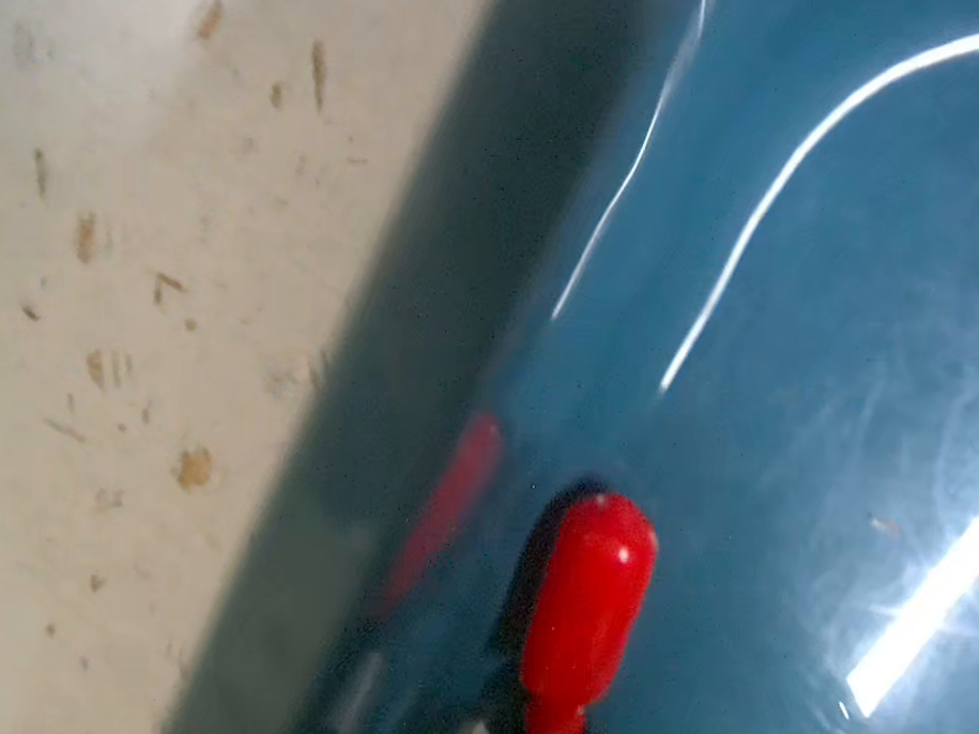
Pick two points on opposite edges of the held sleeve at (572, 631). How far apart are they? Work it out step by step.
Actual size ≈ 1.2 cm
Endpoints: (530, 618), (625, 648)
Size in the image = √((625 − 530)² + (648 − 618)²) = 100 px
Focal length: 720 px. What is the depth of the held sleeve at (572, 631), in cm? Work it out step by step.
Distance from the camera = focal length × actual size ÷ size in the image = 720 × 1.2 ÷ 100 = 8.6 cm
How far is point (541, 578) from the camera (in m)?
0.092
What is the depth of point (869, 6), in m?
0.077
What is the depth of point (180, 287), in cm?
9.6
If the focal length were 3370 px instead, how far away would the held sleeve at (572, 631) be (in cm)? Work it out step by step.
Distance from the camera = focal length × actual size ÷ size in the image = 3370 × 1.2 ÷ 100 = 40.4 cm
